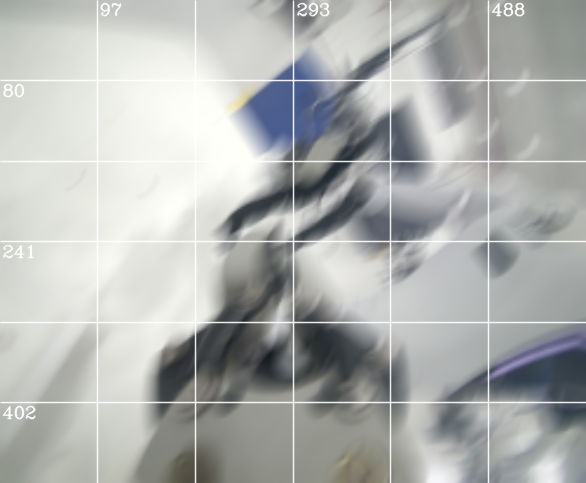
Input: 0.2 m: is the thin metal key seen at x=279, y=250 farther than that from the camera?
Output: No
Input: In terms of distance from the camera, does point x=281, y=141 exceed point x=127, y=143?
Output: Yes
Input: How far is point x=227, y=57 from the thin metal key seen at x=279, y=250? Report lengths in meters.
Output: ~3.02 m
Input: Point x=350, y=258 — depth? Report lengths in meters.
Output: ~3.93 m
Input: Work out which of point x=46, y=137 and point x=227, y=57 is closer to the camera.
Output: Point x=46, y=137
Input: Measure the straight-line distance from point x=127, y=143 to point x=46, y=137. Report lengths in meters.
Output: ~0.11 m
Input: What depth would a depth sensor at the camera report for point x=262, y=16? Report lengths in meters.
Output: ~4.26 m
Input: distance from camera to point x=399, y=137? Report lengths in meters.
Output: ~2.42 m
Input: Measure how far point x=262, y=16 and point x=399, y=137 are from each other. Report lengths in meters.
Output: ~4.36 m
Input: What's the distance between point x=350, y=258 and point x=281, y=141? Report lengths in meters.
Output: ~3.11 m
